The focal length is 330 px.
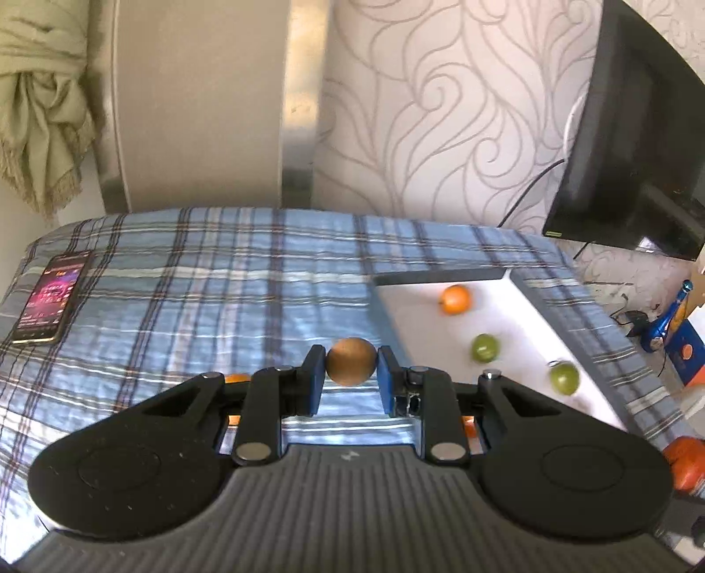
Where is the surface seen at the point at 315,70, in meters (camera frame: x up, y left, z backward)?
(0.287, 0.051, -0.393)

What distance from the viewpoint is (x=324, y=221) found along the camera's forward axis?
42.7 cm

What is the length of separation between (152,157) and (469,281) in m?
0.507

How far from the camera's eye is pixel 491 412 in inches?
3.03

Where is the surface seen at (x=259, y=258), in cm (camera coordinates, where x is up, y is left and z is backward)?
(2.2, 10.7, -37.5)

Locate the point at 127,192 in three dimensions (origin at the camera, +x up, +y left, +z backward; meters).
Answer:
(0.149, 0.394, -0.468)

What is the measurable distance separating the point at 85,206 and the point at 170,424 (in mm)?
616

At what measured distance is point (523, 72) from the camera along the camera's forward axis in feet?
1.496

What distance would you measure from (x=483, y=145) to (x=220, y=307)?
20.48 inches

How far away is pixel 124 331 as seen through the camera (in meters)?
0.259

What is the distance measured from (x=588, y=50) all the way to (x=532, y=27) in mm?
153

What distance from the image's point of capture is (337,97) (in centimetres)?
47.5

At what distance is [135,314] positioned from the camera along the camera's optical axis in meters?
0.277

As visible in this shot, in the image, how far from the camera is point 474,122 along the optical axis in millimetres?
515

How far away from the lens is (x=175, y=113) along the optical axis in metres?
0.409

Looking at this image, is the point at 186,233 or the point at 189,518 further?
the point at 186,233

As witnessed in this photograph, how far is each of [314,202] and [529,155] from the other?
438mm

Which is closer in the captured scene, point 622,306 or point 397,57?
point 397,57

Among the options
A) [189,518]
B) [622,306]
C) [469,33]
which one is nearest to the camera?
[189,518]

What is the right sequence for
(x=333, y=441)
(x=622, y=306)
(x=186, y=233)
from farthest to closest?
(x=622, y=306) → (x=186, y=233) → (x=333, y=441)

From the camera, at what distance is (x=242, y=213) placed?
1.336ft

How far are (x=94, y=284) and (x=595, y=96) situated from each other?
0.812 meters

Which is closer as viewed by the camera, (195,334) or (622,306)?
(195,334)
